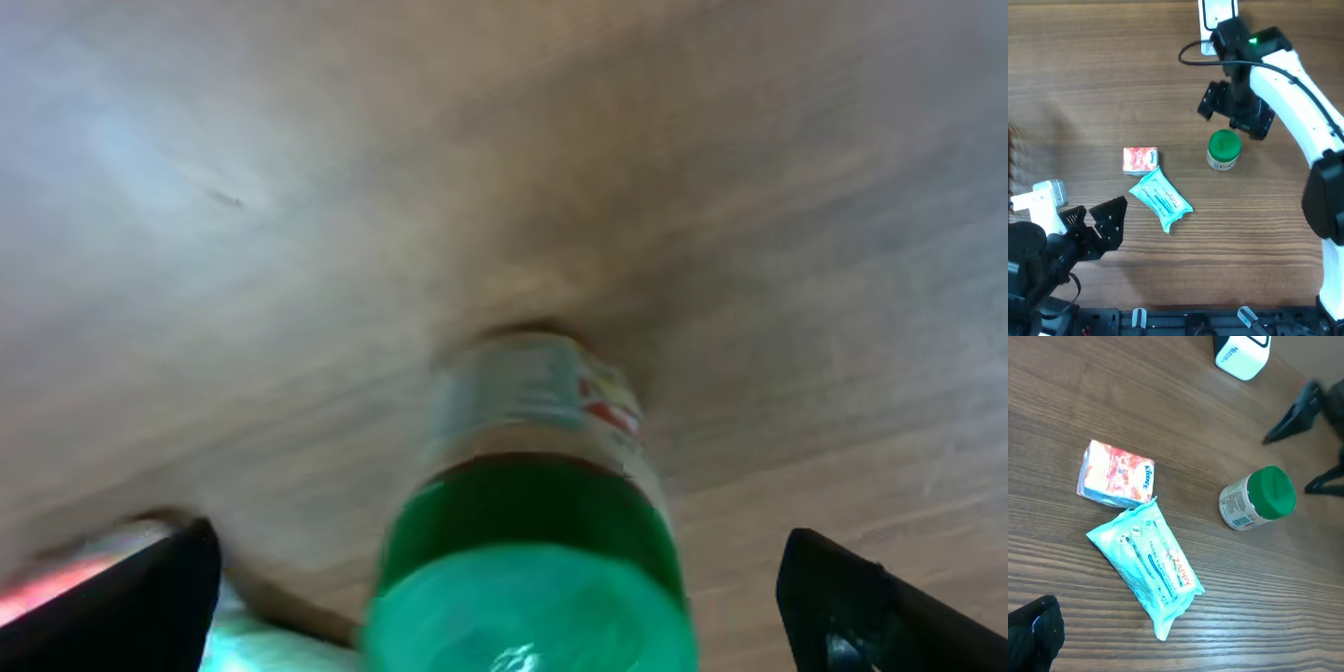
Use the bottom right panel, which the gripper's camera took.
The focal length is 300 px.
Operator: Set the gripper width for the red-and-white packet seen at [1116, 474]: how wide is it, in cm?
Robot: 7.2cm.
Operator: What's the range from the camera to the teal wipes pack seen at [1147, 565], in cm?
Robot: 29.3cm.
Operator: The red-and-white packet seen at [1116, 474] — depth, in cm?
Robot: 30.5cm.
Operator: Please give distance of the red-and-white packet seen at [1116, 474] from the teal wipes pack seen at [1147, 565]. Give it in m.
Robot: 0.095m.
